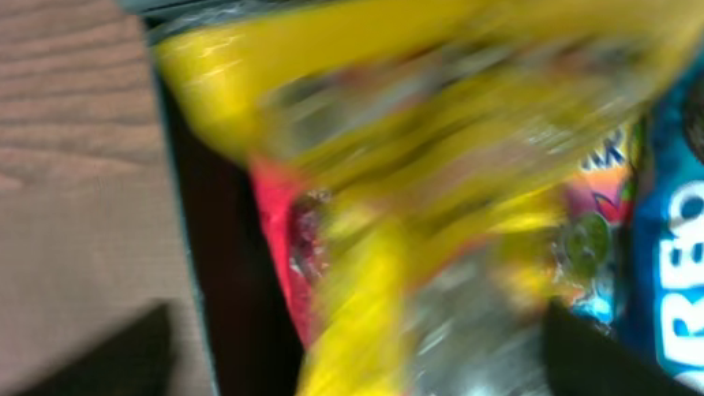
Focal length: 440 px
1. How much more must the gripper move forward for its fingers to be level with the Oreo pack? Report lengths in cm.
roughly 3.4 centimeters
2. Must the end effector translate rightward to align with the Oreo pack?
yes
